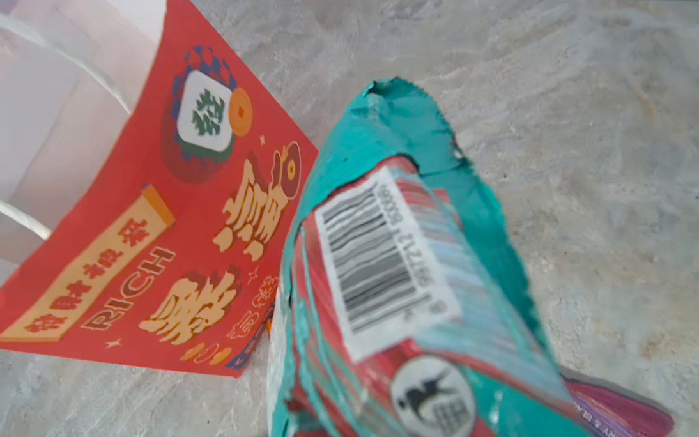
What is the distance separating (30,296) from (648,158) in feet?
1.417

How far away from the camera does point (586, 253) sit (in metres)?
0.357

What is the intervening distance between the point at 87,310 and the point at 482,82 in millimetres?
378

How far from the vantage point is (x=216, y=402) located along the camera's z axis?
1.362 ft

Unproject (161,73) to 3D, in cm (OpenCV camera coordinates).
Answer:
(-9.0, -6.5, 19.5)

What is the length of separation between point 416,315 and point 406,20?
1.537 ft

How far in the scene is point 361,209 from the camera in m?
0.084

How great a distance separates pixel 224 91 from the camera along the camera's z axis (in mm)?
240

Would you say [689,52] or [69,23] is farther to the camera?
[689,52]

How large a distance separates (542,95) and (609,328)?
197 mm

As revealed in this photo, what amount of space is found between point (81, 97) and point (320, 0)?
340mm

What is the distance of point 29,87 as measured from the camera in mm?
252

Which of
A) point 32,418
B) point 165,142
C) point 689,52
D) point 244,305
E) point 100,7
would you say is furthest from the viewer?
point 32,418

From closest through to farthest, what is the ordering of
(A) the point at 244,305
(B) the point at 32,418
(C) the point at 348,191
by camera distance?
(C) the point at 348,191
(A) the point at 244,305
(B) the point at 32,418

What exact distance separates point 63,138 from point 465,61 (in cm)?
36.4

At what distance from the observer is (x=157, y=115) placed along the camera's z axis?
0.199m

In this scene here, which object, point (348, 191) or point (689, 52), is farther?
point (689, 52)

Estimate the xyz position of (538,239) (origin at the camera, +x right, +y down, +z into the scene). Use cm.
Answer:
(15.5, 1.6, 37.0)

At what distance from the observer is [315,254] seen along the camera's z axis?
0.083 m

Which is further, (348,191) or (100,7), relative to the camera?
(100,7)

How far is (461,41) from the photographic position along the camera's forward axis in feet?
1.468

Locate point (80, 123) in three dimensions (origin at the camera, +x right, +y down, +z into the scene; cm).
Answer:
(-18.6, -6.1, 28.2)

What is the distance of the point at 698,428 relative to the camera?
307 mm
